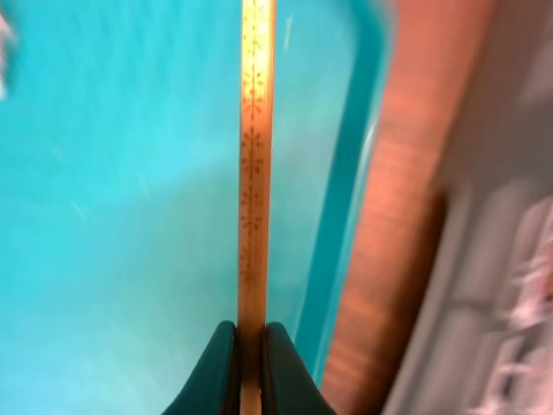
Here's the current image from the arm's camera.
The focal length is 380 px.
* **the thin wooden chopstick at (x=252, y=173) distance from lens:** 0.081 metres
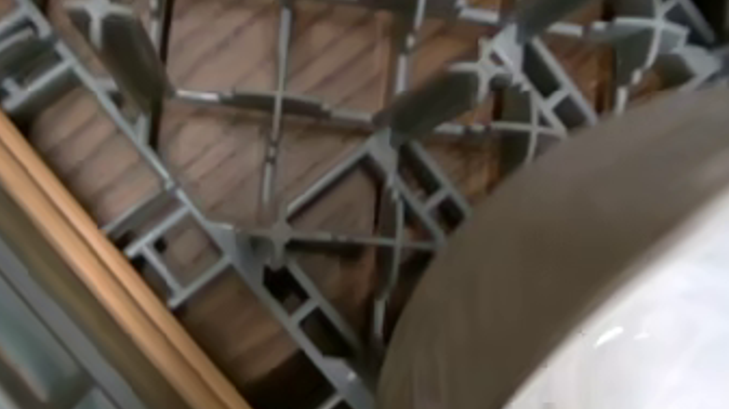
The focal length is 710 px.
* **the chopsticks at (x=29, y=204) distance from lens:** 0.184 metres
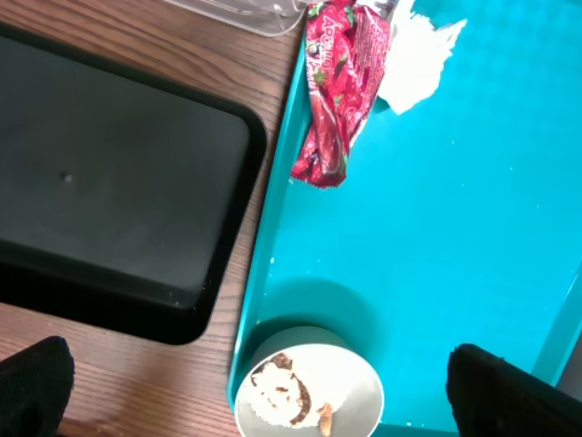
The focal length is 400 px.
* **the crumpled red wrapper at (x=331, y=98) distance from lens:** 0.273 metres
